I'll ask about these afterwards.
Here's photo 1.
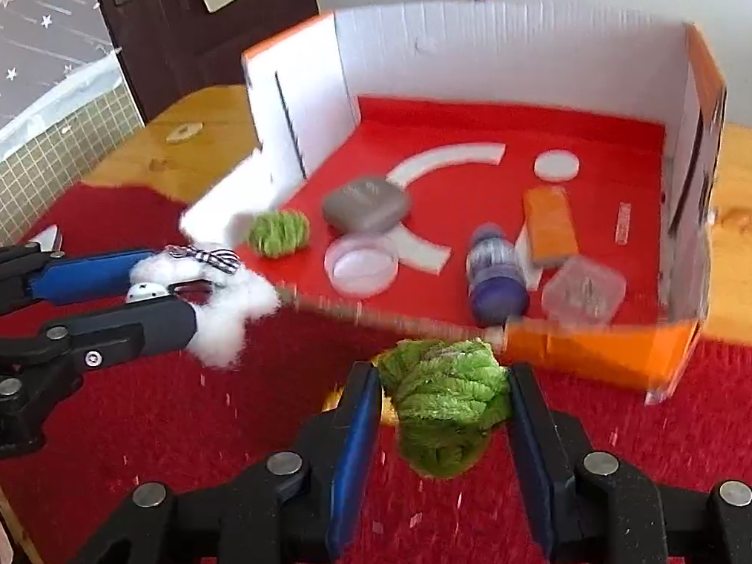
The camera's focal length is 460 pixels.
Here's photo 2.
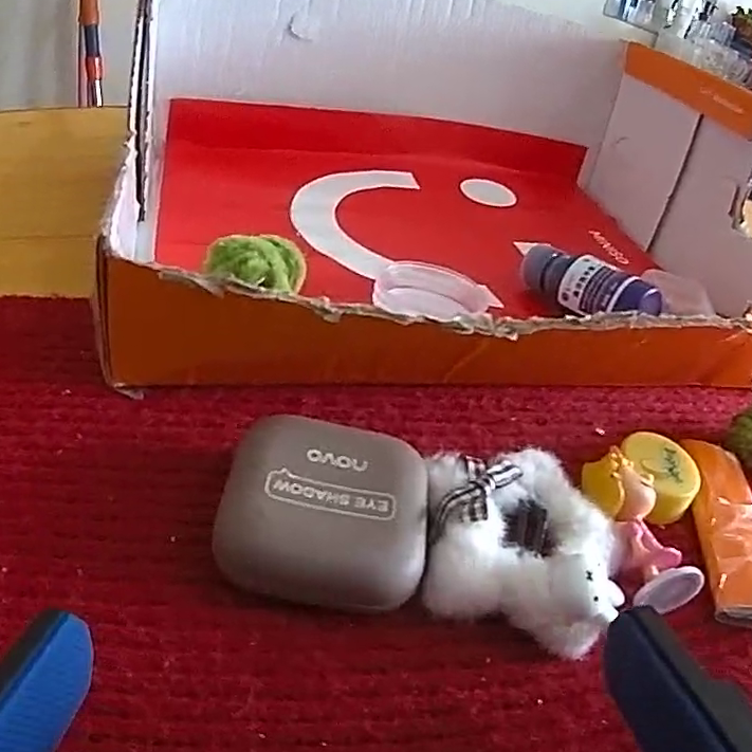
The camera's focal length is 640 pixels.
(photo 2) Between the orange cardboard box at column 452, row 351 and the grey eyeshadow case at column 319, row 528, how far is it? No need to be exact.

8 centimeters

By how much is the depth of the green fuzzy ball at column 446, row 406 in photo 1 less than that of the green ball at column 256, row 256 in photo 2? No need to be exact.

10 centimeters

